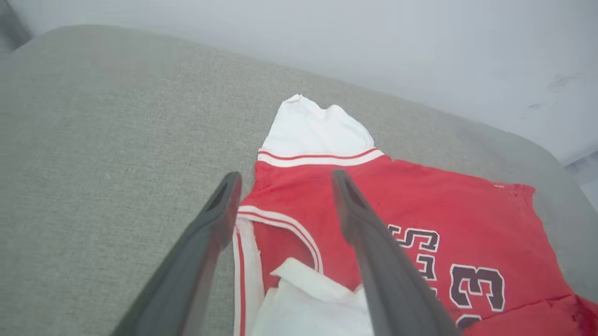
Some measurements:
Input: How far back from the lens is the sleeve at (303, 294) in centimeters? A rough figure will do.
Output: 18
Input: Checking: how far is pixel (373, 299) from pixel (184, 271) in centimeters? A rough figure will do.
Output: 5
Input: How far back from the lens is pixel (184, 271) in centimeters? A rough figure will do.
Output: 6
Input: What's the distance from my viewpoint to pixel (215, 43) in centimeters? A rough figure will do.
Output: 53
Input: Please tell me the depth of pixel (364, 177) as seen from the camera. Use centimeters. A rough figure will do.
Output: 28
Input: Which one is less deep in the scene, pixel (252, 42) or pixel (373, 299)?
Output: pixel (373, 299)
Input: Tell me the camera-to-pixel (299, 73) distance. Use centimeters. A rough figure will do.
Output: 40
